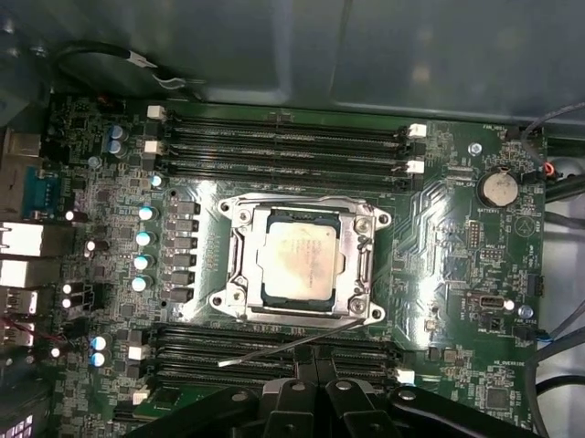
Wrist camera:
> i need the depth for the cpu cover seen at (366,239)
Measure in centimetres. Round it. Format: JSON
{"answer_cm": 21}
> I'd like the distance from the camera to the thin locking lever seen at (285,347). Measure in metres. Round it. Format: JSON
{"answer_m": 0.21}
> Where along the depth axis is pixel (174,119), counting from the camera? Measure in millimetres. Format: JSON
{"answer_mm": 211}
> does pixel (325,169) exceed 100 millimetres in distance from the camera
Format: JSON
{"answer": true}
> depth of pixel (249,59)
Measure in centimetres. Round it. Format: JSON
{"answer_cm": 17}
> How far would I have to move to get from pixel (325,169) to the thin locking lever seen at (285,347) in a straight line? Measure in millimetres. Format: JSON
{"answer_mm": 106}
